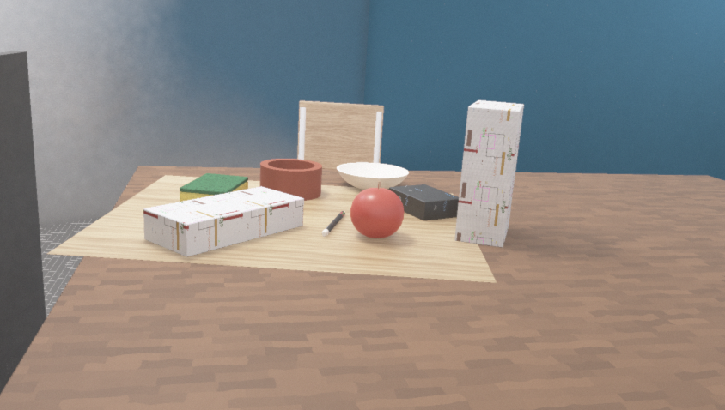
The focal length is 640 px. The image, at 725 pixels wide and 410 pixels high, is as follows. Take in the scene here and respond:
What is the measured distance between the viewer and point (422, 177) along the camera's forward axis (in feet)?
4.041

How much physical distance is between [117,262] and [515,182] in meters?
0.788

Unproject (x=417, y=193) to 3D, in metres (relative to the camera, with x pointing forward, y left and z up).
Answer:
(0.973, -0.084, 0.018)

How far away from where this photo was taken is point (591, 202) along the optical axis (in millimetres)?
1111

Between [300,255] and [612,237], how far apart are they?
459mm

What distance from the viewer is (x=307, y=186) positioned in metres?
1.001

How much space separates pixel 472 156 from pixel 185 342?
442 millimetres

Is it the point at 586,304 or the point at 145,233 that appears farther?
the point at 145,233

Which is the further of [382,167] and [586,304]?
[382,167]

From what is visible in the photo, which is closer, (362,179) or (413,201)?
(413,201)

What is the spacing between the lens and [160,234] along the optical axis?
0.755m

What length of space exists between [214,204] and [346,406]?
41.6cm

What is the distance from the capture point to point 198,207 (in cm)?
78.9

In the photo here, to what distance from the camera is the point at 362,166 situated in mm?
1171

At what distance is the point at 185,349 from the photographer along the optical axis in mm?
522

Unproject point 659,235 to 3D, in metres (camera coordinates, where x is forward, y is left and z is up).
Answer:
(0.937, -0.435, -0.045)

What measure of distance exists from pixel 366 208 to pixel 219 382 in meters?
0.372

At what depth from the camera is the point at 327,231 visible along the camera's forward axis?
836mm

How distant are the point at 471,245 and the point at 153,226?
39.9cm

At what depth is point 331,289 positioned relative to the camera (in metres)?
0.664

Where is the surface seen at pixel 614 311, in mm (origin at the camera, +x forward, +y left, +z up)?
(652, -257, -109)

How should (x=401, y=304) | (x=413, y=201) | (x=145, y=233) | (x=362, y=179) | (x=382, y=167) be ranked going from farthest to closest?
1. (x=382, y=167)
2. (x=362, y=179)
3. (x=413, y=201)
4. (x=145, y=233)
5. (x=401, y=304)

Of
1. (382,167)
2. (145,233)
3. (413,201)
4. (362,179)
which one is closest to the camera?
(145,233)
